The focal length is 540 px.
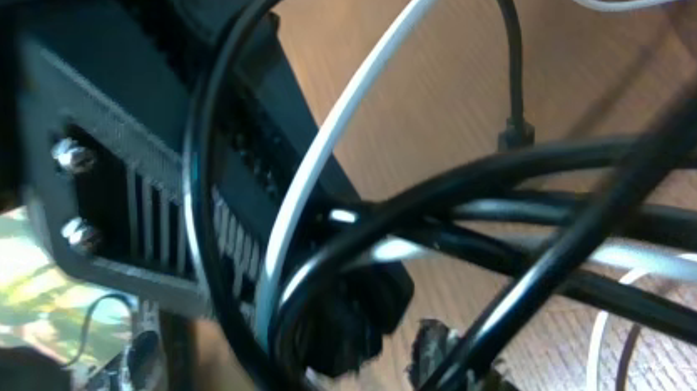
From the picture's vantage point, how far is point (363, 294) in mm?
90

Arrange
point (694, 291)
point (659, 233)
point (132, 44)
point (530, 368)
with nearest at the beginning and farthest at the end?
point (659, 233), point (132, 44), point (694, 291), point (530, 368)

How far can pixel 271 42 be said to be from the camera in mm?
108

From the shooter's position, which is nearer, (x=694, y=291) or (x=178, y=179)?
(x=178, y=179)

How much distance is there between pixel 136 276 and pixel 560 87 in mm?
209

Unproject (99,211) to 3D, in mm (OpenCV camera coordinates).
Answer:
(-51, 3, 105)

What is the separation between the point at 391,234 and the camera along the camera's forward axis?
0.081 meters

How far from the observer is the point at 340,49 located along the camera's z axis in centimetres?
39.1

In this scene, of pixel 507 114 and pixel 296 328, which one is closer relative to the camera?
pixel 296 328

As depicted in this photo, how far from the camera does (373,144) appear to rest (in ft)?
1.112

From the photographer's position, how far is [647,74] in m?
0.226

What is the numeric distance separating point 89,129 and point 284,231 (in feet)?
0.131

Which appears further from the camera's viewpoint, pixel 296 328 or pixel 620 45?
pixel 620 45

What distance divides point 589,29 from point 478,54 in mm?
57

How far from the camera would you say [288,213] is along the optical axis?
0.083 metres

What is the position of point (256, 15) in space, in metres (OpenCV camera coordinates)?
(-0.017, -0.034, 0.100)

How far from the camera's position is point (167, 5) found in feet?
0.345

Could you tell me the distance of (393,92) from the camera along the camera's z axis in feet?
1.106

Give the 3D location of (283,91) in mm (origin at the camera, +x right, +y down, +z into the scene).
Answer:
(-13, -20, 104)

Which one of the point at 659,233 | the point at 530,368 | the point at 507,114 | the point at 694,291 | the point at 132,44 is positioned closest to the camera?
the point at 659,233

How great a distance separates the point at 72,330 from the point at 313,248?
1.490m

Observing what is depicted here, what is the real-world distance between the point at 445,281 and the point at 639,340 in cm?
8.8

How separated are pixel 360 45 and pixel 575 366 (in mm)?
241
